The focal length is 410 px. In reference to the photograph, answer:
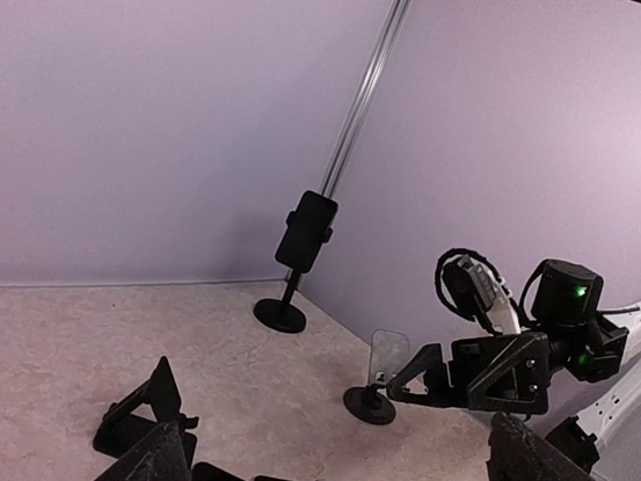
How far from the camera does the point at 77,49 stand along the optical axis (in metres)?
0.50

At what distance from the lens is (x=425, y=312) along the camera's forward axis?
879 mm

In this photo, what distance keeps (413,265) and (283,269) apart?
357 millimetres

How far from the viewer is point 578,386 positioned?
2.128 feet

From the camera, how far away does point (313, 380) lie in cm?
67.1

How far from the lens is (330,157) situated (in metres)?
1.02

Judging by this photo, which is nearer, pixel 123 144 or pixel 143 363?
pixel 143 363

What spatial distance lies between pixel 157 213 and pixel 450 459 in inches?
26.61

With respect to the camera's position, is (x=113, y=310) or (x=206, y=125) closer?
(x=113, y=310)

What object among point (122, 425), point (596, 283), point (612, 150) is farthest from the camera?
point (612, 150)

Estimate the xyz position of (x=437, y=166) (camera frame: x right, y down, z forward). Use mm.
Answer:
(259, -165, 874)

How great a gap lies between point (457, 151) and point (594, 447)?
0.64 meters

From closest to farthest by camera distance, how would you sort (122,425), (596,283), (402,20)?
(596,283) < (122,425) < (402,20)

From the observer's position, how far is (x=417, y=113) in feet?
2.97

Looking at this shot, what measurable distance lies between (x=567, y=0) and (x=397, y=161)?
1.829 feet

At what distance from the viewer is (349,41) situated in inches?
35.00

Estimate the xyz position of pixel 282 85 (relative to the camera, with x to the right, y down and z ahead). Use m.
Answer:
(-0.082, -0.326, 0.820)

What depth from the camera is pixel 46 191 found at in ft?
1.85

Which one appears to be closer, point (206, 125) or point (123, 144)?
point (123, 144)

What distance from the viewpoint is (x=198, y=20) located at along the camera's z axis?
2.054 feet

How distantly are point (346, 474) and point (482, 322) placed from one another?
11.50 inches

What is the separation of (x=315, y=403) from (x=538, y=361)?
40.5cm

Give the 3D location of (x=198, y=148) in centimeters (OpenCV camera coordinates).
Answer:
(-23.2, -17.4, 74.6)
